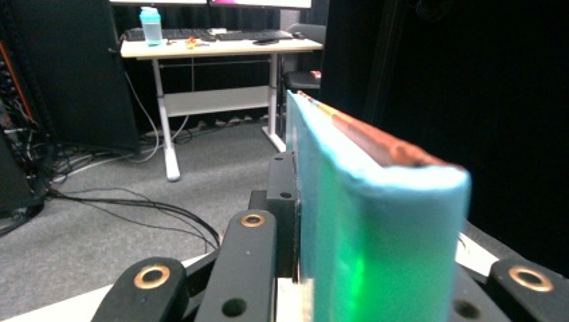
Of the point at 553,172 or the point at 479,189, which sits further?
the point at 479,189

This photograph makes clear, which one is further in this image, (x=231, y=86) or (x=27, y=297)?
(x=231, y=86)

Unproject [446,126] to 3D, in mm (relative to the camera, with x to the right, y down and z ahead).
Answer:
(710, -151, 1274)

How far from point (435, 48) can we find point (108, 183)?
1.852 meters

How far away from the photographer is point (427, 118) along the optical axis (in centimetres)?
135.7

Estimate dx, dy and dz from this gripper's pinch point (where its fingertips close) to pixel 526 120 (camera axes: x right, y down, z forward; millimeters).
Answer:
(818, -147, 874)

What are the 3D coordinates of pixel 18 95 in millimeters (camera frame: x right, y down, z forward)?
(-1445, -353, 1568)

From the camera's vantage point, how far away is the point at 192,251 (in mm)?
1294

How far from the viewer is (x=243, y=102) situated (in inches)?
85.16

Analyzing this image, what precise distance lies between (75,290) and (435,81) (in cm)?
170.9

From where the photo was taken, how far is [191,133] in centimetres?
227.0

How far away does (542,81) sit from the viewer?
36.89 inches

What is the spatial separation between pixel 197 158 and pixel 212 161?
4.13 inches

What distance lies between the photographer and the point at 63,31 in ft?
4.719

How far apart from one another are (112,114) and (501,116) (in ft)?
6.209

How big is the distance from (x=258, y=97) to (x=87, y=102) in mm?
1084

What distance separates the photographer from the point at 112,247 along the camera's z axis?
1283 millimetres

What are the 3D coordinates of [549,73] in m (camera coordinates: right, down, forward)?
(0.840, -0.279, 0.917)

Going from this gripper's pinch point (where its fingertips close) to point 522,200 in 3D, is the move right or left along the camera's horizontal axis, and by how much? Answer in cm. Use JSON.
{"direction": "right", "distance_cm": 83.8}

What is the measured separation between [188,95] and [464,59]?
1580 mm

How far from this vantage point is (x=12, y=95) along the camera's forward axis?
153.2 centimetres

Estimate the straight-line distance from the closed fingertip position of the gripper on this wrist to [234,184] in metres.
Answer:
1.662

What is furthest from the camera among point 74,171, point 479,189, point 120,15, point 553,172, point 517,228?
point 74,171

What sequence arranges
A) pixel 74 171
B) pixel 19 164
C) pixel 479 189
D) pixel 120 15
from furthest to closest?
1. pixel 74 171
2. pixel 120 15
3. pixel 19 164
4. pixel 479 189

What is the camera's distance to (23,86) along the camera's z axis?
1581 mm

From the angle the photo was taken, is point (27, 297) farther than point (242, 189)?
No

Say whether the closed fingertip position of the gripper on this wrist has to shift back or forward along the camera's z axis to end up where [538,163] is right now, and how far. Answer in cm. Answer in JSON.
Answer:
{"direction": "forward", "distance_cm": 85.2}
